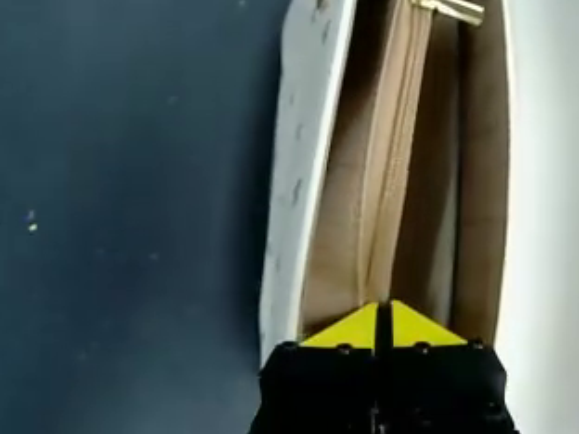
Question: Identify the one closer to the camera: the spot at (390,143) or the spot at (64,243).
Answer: The spot at (390,143)

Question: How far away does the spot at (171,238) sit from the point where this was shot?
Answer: 194 millimetres

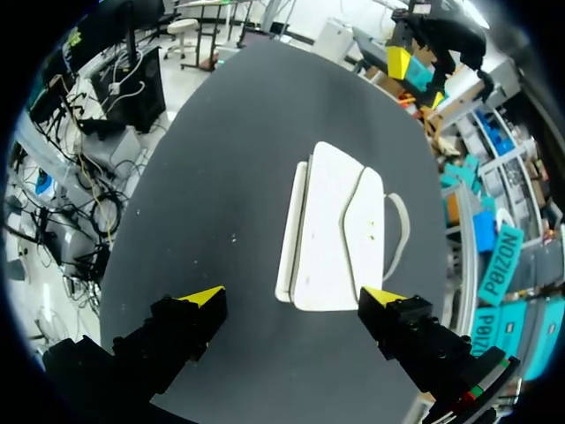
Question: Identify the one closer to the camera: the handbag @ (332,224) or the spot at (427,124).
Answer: The handbag @ (332,224)

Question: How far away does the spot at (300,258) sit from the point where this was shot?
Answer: 179 millimetres

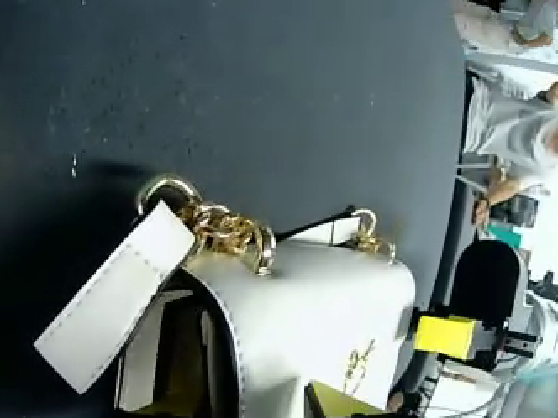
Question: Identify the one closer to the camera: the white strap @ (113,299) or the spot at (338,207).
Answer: The white strap @ (113,299)

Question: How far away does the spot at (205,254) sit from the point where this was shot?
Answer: 117 millimetres

